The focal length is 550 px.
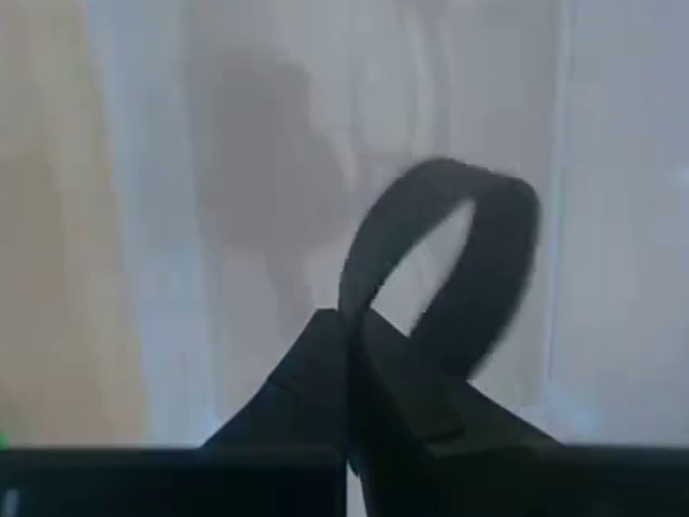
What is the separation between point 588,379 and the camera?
210 mm

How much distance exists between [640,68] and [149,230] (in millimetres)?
162

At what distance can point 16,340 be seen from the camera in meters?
0.169

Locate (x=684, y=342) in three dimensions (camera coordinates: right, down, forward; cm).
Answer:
(12.0, 3.0, 21.2)

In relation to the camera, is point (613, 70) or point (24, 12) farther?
point (613, 70)

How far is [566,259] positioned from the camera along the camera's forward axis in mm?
195

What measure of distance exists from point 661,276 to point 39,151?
21.0cm

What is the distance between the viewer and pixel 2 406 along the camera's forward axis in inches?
6.87

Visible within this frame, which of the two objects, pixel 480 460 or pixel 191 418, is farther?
pixel 191 418

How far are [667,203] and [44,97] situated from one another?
203 mm

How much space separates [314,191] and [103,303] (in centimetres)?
7.8

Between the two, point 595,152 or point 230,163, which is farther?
point 595,152

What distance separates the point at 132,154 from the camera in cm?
16.1

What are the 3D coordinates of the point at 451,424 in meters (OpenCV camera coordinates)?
(0.012, 0.019, 0.065)

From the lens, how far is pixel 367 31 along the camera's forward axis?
0.162m

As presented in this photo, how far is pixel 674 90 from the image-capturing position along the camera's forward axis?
186 mm

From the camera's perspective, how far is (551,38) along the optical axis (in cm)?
17.3

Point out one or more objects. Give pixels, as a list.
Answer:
- black rubber band (446,261)
